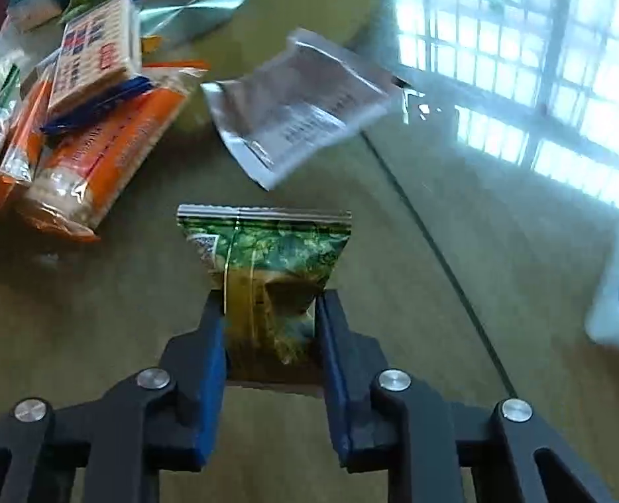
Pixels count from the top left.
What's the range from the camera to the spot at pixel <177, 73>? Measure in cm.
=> 20.2 cm.
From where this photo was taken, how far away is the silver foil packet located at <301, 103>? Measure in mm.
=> 178 mm.
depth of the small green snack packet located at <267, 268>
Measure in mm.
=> 109 mm.
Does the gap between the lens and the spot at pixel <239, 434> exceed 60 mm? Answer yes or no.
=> Yes.
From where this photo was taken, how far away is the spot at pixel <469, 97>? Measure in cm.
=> 20.2 cm.
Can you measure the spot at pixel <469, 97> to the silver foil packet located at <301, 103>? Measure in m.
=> 0.098 m.
